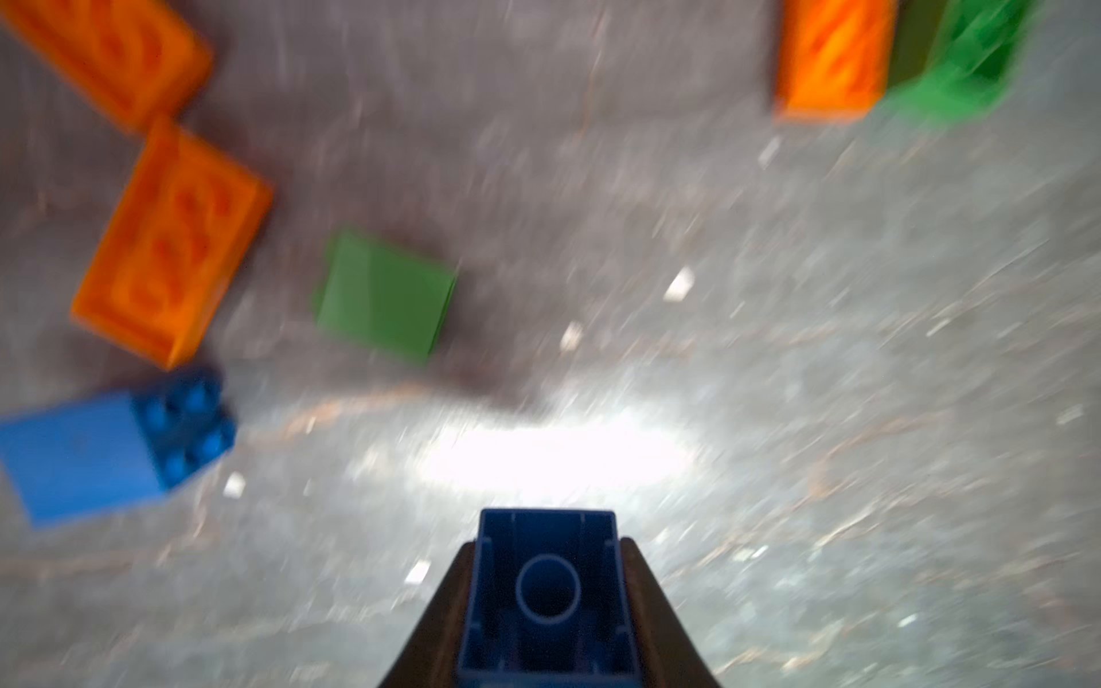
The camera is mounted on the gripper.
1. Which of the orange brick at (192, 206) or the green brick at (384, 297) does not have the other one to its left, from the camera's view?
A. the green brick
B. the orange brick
B. the orange brick
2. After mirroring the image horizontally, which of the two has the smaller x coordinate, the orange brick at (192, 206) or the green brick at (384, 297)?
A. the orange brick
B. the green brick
B. the green brick
